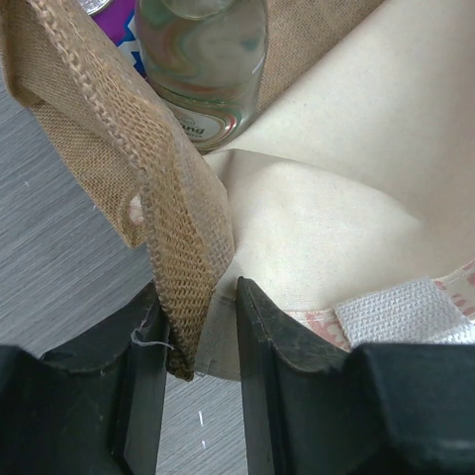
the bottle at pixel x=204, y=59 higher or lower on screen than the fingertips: higher
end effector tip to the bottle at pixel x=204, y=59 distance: 9.3 cm
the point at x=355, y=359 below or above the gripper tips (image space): below
